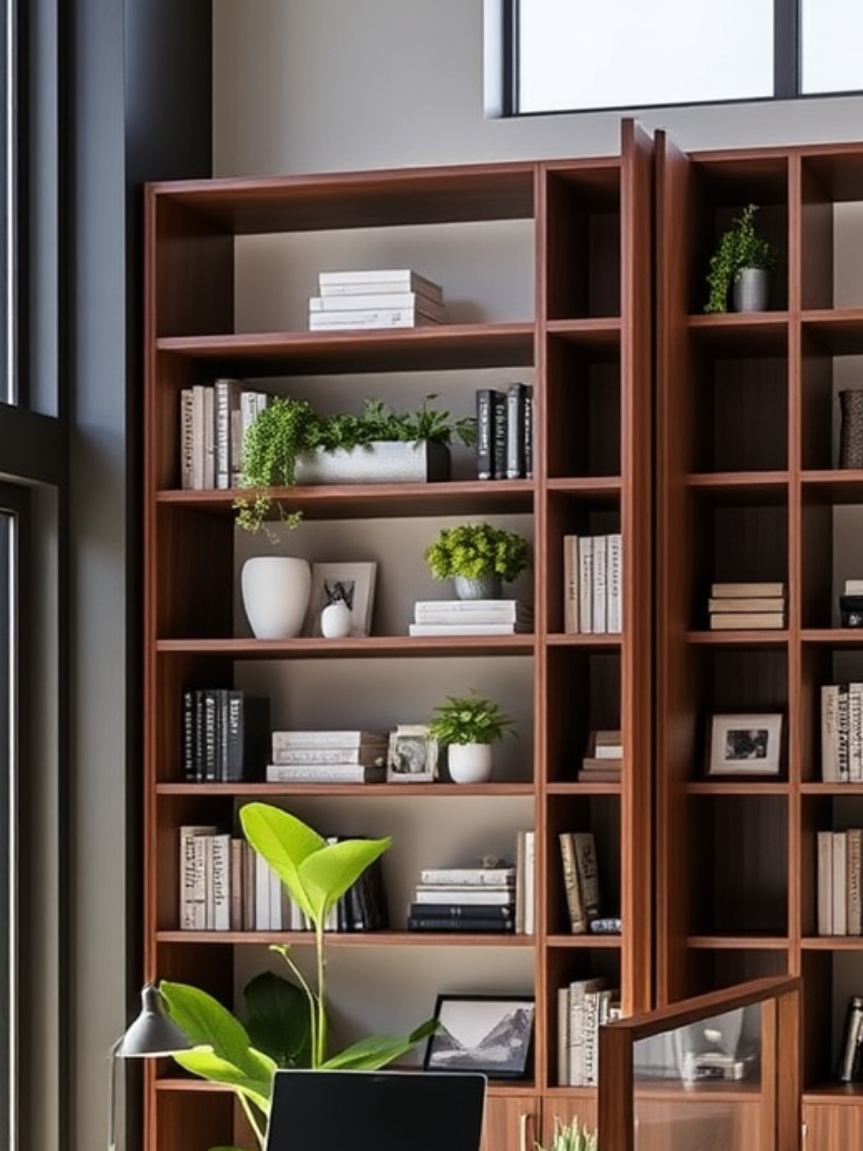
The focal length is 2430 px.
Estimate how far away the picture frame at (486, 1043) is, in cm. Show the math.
Edges: (429, 1038), (534, 1038)
Physical size ≈ 27.3 cm
Apparent size = 534 - 429 = 105 px
Depth = focal length · physical size / apparent size = 2430 · 27.3 / 105 = 631.8 cm
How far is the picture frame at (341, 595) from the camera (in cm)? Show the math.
Edges: (344, 561), (344, 637)
Physical size ≈ 19.8 cm
Apparent size = 637 - 561 = 76 px
Depth = focal length · physical size / apparent size = 2430 · 19.8 / 76 = 633.1 cm
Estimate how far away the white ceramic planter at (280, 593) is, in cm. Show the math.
Edges: (276, 556), (276, 641)
Physical size ≈ 21.7 cm
Apparent size = 641 - 556 = 85 px
Depth = focal length · physical size / apparent size = 2430 · 21.7 / 85 = 620.4 cm
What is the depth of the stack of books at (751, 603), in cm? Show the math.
Edges: (707, 606), (786, 606)
Physical size ≈ 19.8 cm
Apparent size = 786 - 707 = 79 px
Depth = focal length · physical size / apparent size = 2430 · 19.8 / 79 = 609.0 cm
